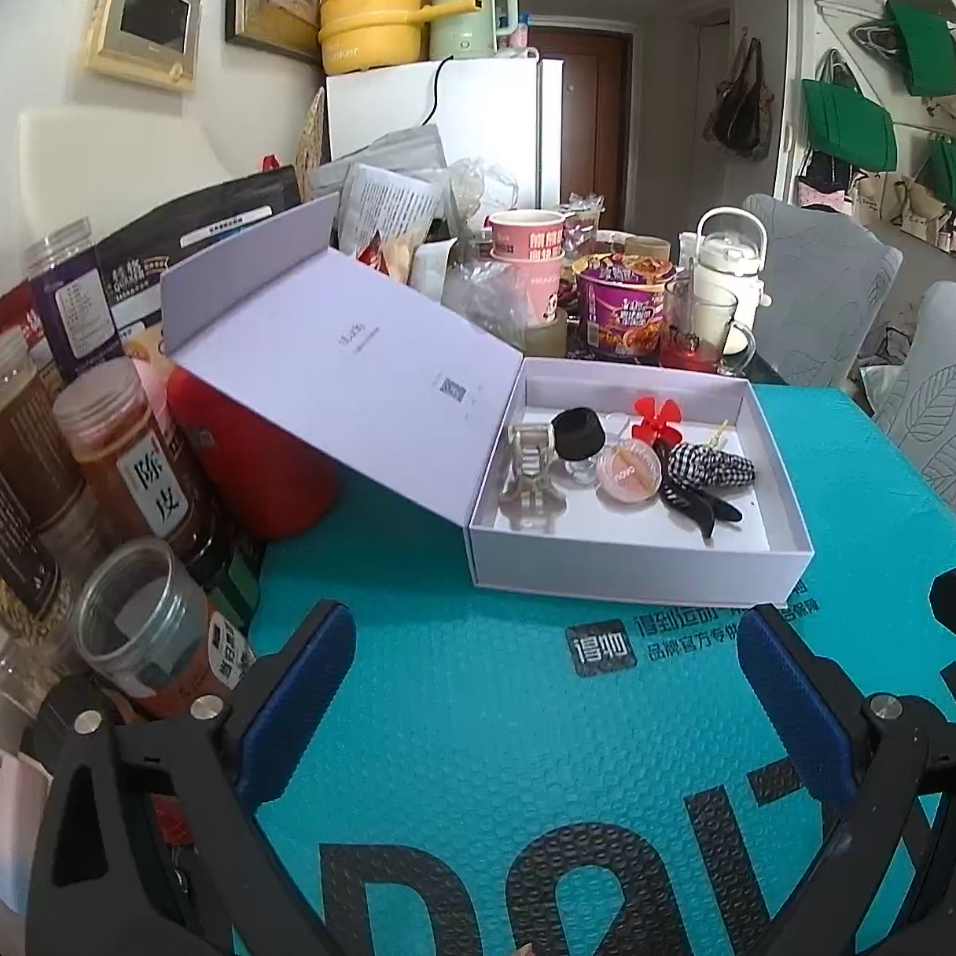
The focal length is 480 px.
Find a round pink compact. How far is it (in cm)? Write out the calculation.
Position in the image: (629, 473)
Opposite edges: (630, 438), (630, 505)
Size in the image = 505 - 438 = 67 px
Actual size ≈ 5.6 cm
Distance from the camera = focal length × actual size / size in the image = 480 × 5.6 / 67 = 40.1 cm
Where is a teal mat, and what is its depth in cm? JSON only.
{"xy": [545, 760], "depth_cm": 22.8}
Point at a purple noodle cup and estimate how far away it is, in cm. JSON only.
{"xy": [623, 308], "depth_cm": 55.1}
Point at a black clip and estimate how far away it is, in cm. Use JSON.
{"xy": [702, 506], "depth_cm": 35.4}
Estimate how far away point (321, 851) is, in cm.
17.4
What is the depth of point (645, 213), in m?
3.338
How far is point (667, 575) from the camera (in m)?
0.292
